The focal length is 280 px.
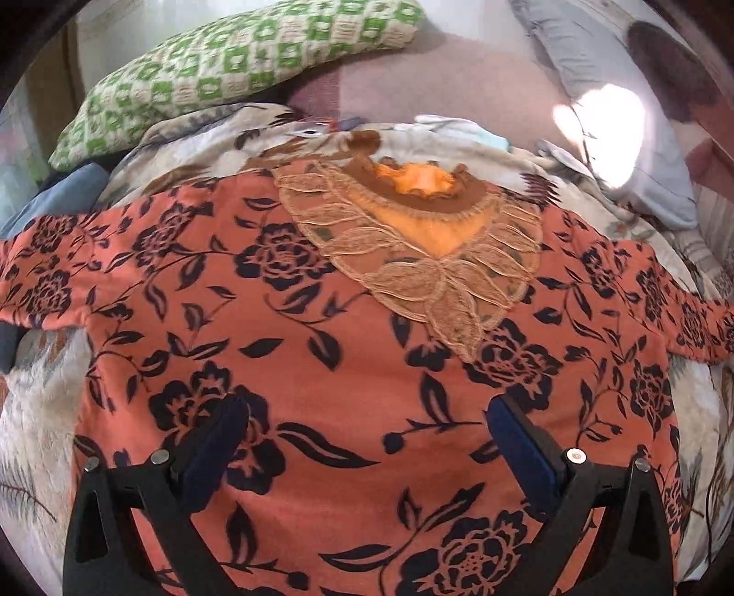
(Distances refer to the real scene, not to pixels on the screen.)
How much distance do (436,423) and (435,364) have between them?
34 millimetres

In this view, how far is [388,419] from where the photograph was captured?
127 millimetres

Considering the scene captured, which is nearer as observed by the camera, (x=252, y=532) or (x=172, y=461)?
(x=172, y=461)

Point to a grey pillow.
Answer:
[597,92]

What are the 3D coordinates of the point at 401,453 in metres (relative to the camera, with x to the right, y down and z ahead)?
(0.016, 0.064, 0.119)

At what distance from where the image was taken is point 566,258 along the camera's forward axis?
0.216 meters

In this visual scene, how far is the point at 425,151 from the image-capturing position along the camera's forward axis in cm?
30.5

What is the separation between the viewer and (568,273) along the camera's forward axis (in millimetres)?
206

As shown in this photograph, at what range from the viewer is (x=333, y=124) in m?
0.309

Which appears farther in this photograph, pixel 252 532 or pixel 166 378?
pixel 166 378

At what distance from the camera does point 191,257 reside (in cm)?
17.8

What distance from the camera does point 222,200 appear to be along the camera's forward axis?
212 millimetres

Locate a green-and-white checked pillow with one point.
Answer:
[230, 60]

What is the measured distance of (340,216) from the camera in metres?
0.212

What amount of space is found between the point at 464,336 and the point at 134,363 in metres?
0.198

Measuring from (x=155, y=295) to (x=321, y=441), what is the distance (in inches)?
5.93

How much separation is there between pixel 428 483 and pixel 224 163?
1.209 ft

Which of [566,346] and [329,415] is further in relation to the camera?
[566,346]

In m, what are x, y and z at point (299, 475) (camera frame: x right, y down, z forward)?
(-0.030, 0.072, 0.109)

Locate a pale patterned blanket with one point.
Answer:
(37, 413)
